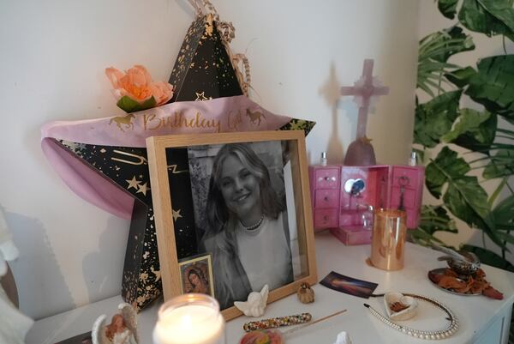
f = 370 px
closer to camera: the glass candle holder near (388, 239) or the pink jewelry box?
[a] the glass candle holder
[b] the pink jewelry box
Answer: [a]
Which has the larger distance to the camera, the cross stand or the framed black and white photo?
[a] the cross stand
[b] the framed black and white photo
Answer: [a]
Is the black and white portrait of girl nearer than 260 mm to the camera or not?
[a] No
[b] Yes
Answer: [a]
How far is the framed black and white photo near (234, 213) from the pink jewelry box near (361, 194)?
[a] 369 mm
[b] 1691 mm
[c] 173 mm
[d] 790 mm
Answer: [a]
